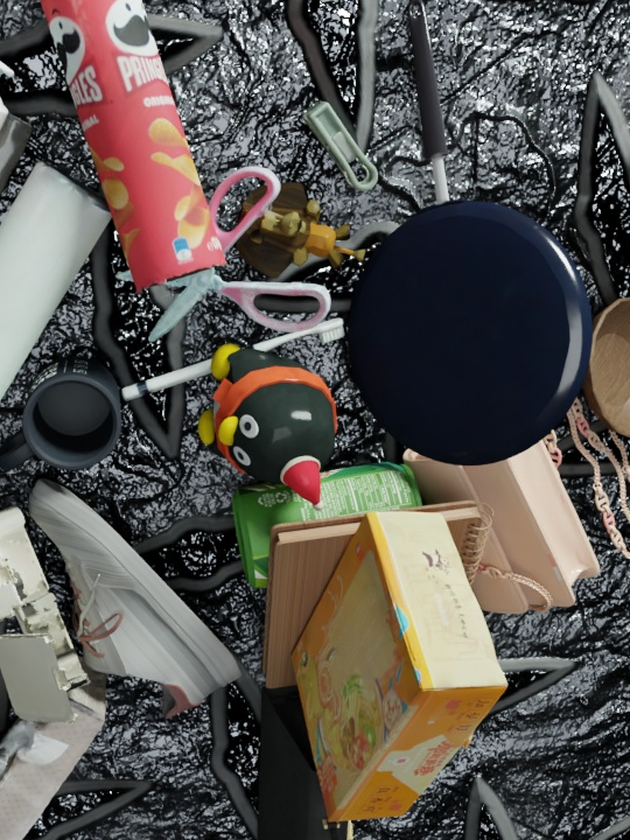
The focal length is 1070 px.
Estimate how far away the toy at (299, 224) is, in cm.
81.4
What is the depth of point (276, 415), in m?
0.773
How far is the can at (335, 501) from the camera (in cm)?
86.7
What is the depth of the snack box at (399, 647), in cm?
78.2
